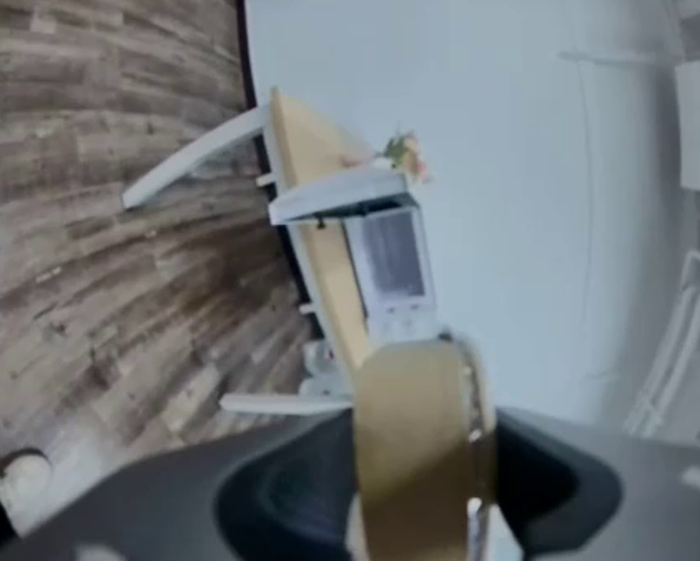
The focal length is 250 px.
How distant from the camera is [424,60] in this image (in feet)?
3.634

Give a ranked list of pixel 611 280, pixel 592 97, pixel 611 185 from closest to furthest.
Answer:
pixel 592 97
pixel 611 185
pixel 611 280

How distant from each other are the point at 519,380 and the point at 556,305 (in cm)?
76.6

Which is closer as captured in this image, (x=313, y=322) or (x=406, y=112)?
(x=406, y=112)

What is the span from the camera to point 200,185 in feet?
3.756

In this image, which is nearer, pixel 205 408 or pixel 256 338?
pixel 205 408

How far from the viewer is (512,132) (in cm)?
111.9

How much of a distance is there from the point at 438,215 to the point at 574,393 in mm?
2217

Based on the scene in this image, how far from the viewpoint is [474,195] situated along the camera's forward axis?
1.317 m

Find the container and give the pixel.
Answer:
(416, 441)

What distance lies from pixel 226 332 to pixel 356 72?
1547mm

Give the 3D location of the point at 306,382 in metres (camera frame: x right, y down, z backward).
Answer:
(-0.311, 0.682, -1.679)

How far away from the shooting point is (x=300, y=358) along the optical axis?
169.7 centimetres

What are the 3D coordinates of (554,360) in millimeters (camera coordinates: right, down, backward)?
(1671, 693, -1586)

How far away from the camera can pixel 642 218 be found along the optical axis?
3.270 feet

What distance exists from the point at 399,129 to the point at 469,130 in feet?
1.320

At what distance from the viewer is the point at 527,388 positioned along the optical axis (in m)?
1.749

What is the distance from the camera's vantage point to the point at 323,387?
1.597 m
